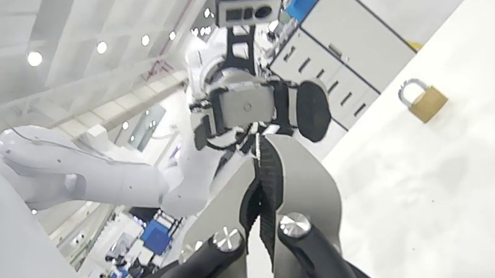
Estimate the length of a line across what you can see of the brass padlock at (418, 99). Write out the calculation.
True size ~ 4.2 cm
Opposite edges: (409, 110), (430, 86)
Apparent size = sqrt((430 - 409)**2 + (110 - 86)**2) = 32 px
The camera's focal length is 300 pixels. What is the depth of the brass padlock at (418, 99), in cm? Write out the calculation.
Distance from the camera = focal length * true size / apparent size = 300 * 4.2 / 32 = 39.4 cm
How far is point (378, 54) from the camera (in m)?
2.098
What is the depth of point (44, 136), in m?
0.491
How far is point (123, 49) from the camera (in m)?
5.469
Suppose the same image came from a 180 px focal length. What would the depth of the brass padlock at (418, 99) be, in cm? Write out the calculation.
Distance from the camera = focal length * true size / apparent size = 180 * 4.2 / 32 = 23.6 cm
